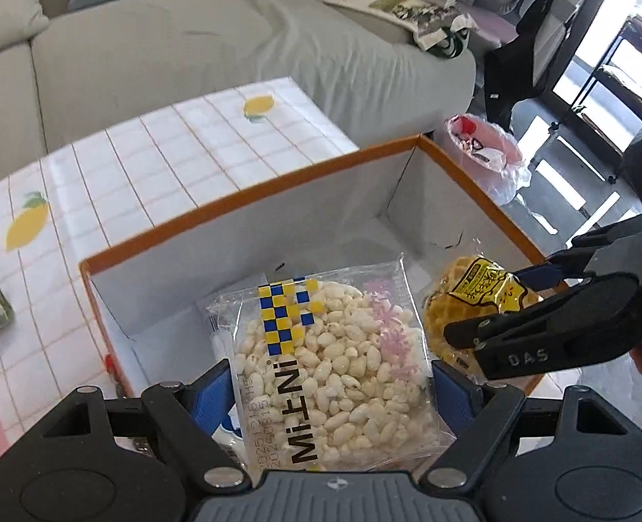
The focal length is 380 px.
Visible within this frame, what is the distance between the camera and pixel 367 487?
0.186 feet

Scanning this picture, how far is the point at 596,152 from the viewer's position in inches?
61.32

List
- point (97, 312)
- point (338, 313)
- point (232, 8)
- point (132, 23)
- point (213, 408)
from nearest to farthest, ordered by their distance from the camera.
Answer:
point (213, 408) < point (338, 313) < point (97, 312) < point (132, 23) < point (232, 8)

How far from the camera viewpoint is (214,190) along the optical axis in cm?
39.3

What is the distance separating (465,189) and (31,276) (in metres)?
0.419

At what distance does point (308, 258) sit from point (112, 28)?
65.6 cm

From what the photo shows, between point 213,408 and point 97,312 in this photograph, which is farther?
point 97,312

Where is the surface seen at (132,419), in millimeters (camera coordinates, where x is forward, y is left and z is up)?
(85, 50, -41)

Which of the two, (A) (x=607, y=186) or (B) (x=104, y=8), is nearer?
(B) (x=104, y=8)

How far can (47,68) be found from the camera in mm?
494

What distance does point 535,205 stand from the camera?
159.2 centimetres

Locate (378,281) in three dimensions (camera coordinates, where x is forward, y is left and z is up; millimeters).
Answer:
(155, -23, -8)

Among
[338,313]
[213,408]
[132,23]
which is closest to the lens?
[213,408]

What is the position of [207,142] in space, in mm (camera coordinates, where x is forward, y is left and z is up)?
(435, 139, 145)

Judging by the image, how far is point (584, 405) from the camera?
7.3 centimetres

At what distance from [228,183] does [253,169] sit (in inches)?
1.45

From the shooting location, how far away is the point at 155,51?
53.5 cm

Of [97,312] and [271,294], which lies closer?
[271,294]

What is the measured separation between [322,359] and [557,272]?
0.186 m

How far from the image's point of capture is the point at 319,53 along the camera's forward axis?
0.645 meters

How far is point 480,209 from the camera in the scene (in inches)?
12.17

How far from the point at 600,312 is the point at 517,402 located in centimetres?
8.1

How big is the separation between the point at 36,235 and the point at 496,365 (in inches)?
16.63
